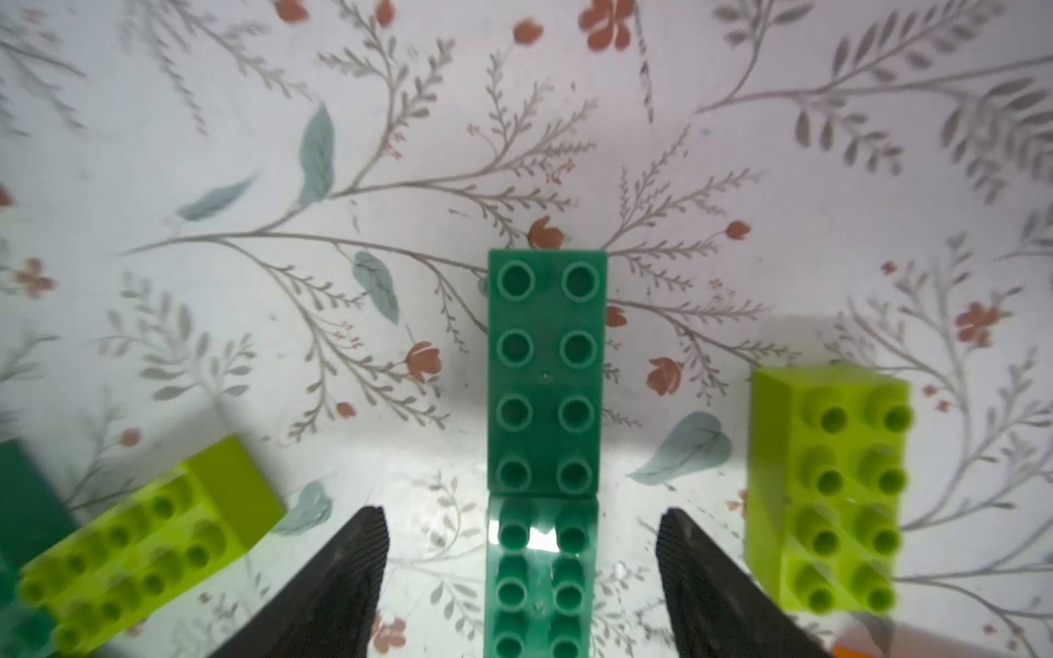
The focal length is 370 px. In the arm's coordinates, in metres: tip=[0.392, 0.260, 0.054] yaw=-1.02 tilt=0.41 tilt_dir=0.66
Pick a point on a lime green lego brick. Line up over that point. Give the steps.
Lime green lego brick: at (831, 417)
Spot straight below the gripper: (526, 513)
Offset right in the image ≈ 0.082 m
Offset up in the image ≈ 0.026 m
Image right, in the arm's axes = (cos(yaw), sin(yaw)) = (cos(-1.02), sin(-1.02)) = (0.523, -0.852)
Image up, in the arm's axes = (-sin(yaw), cos(yaw)) = (0.852, 0.523)
Move = offset right × image right + offset up × image up = 0.082 × (0.523, -0.852) + 0.026 × (0.852, 0.523) = (0.065, -0.056) m
Goal = tip + move = (0.392, 0.260) + (0.065, -0.056) = (0.457, 0.204) m
Distance to move = √(0.065² + (-0.056)²) = 0.086 m
Already lined up (within 0.02 m)? 0.086 ≥ 0.02, so no
